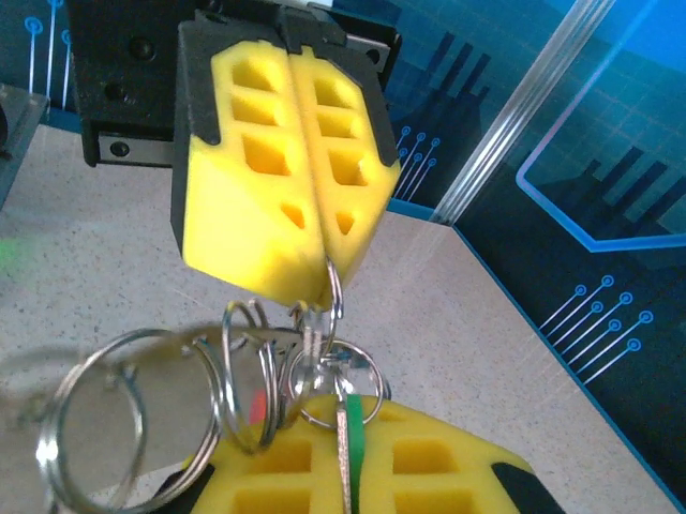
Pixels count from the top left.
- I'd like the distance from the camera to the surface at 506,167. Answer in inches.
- The range from the camera to the surface at 506,167 is 32.8 inches.
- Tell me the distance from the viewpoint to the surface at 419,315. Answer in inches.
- Measured from the camera, the surface at 419,315 is 22.1 inches away.
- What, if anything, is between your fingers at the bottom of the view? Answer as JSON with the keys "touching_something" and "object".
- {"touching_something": true, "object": "a thin green piece beside a silvery edge, which looks like part of a key on a ring"}
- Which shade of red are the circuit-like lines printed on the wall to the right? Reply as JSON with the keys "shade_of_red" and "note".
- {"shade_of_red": null, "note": "The circuit-like lines aren't red; they are blue and white."}
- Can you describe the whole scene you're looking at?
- I see two sets of yellow gripper fingers with cut-out holes, one at the top and one at the bottom, with a bunch of metal rings and what look like keys between them. Some of the bunch on the left is blurry. Below is a speckled light grey surface, and behind it are dark blue walls with a circuit-like pattern and a metallic corner post.
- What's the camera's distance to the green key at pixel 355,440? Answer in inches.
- The distance between the lens and the green key at pixel 355,440 is 2.7 inches.
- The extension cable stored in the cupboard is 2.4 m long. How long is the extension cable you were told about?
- 2.4 m long
